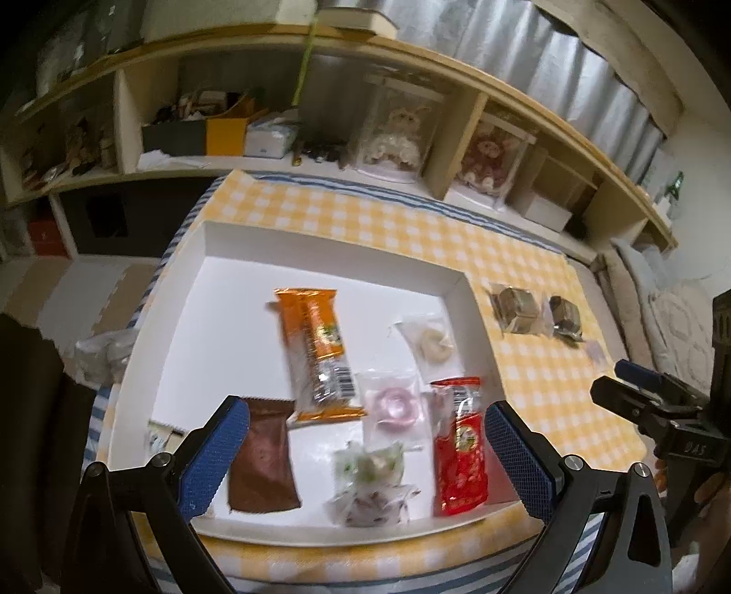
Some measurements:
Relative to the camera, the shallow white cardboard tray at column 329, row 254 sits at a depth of 319mm.
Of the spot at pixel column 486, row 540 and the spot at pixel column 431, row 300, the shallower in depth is the spot at pixel column 486, row 540.
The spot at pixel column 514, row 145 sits 492mm from the camera.
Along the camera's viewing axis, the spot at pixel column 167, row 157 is 427mm out.
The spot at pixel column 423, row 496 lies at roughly 230mm from the camera.
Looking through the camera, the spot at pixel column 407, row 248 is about 428mm away.
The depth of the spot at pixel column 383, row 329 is 326mm.
